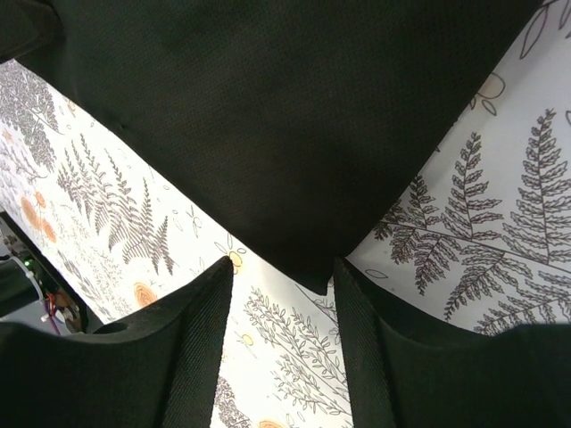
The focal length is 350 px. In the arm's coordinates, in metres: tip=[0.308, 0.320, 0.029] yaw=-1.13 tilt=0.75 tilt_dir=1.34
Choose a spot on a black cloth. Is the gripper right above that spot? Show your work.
Black cloth: at (292, 115)
Where the gripper would land: (298, 251)
Error right in the image ≈ -0.001 m
Error up in the image ≈ 0.060 m
Image right, in the arm's axes = (cos(yaw), sin(yaw)) = (cos(-1.13), sin(-1.13)) = (0.427, -0.904)
Image up, in the arm's axes = (-sin(yaw), cos(yaw)) = (0.904, 0.427)
Move = error right × image right + error up × image up = -0.001 × (0.427, -0.904) + 0.060 × (0.904, 0.427) = (0.054, 0.027) m
Goal = tip + move = (0.308, 0.320) + (0.054, 0.027) = (0.362, 0.347) m
Distance to move = √(0.054² + 0.027²) = 0.060 m
Lined up (within 0.02 m)? 0.060 ≥ 0.02, so no
